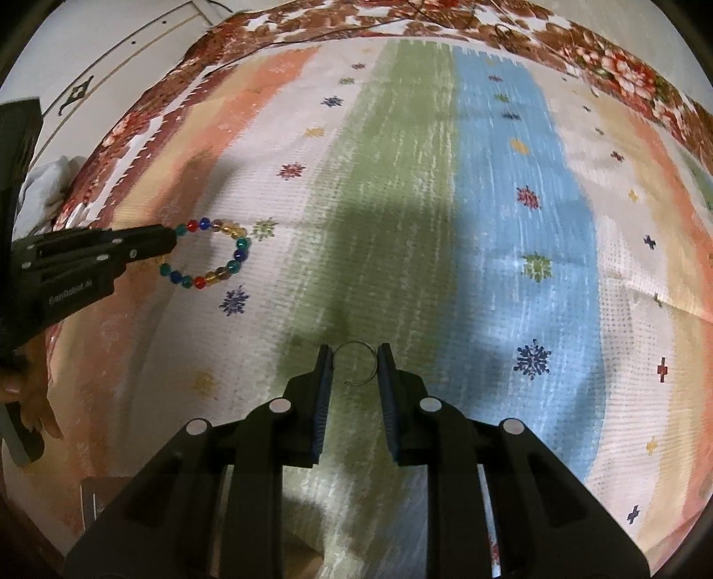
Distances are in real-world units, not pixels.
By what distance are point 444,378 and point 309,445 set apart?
9.2 centimetres

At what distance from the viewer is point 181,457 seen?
1.99 inches

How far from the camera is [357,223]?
181 mm

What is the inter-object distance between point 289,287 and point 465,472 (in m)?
0.143

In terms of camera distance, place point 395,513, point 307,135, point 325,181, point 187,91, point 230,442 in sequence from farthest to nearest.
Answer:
point 187,91 > point 307,135 > point 325,181 > point 395,513 > point 230,442

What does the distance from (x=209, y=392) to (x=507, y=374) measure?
0.180 m

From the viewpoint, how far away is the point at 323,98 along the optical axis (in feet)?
0.835

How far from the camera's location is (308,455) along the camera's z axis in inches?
2.55

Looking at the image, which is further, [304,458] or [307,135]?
[307,135]

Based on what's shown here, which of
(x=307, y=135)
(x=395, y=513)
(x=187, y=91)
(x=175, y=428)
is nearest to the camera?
(x=395, y=513)

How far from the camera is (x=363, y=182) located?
194mm

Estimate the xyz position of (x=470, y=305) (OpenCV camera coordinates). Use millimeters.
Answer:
(66, 9, 148)

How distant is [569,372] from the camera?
121 mm

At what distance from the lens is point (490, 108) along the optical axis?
0.217 m

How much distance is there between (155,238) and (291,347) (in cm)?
11.3

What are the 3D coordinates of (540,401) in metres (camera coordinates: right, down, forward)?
(0.103, 0.063, 0.119)

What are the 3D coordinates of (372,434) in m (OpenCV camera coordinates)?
(0.008, 0.076, 0.130)

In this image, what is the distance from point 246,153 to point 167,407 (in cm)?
23.6

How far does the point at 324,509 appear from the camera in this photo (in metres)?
0.115

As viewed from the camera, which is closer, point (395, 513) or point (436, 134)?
point (395, 513)

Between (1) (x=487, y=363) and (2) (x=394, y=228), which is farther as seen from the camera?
(2) (x=394, y=228)

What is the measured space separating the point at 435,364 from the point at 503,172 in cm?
15.8

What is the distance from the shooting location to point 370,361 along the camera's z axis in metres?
0.145
